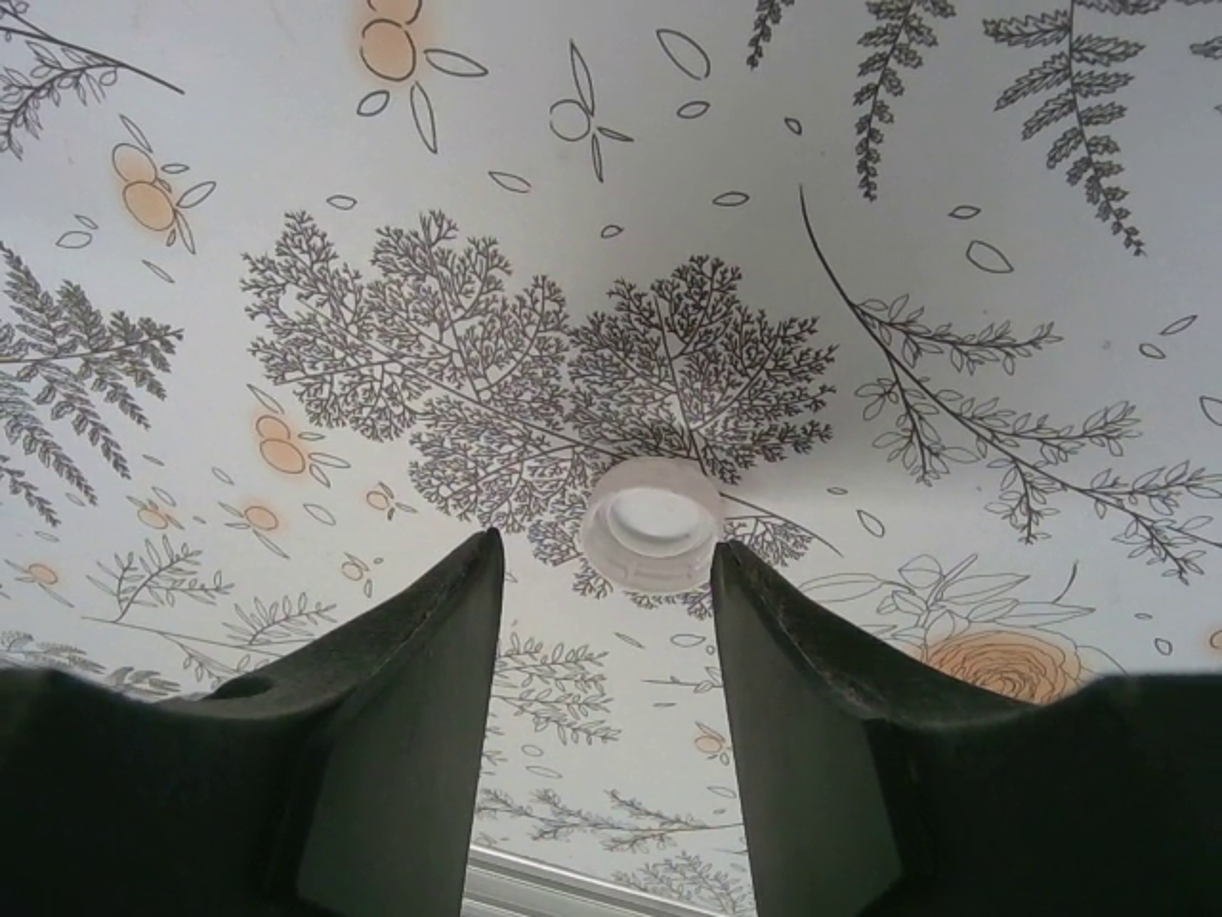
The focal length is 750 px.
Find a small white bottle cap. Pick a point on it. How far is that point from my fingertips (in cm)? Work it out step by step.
Where the fingertips would meet: at (605, 552), depth ≈ 14.9 cm
Small white bottle cap: at (655, 516), depth ≈ 16.3 cm
Ahead = object depth - fingertip depth = 16.3 - 14.9 = 1.4 cm
Right of the fingertips ≈ 1.1 cm
Down from the fingertips ≈ -0.6 cm
Total distance = √(ahead² + right² + down²) = √(1.4² + 1.1² + (-0.6)²) = 1.9 cm
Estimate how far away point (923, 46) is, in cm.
10.8
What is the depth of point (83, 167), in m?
0.143
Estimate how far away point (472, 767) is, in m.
0.118
